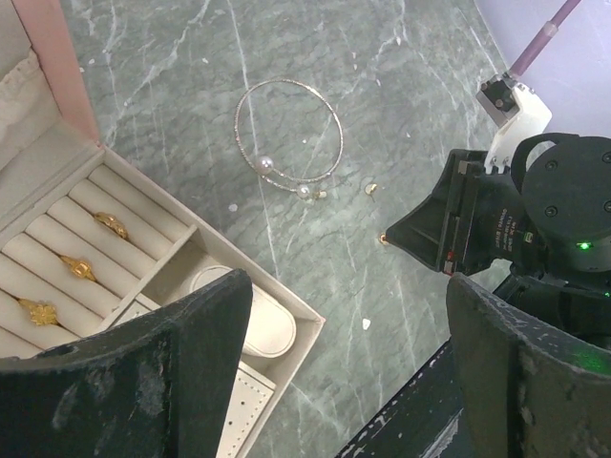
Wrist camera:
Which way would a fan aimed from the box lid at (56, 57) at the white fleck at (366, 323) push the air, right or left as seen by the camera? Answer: right
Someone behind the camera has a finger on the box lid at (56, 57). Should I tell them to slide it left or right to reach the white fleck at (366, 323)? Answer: right
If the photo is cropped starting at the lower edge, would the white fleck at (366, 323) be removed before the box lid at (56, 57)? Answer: yes
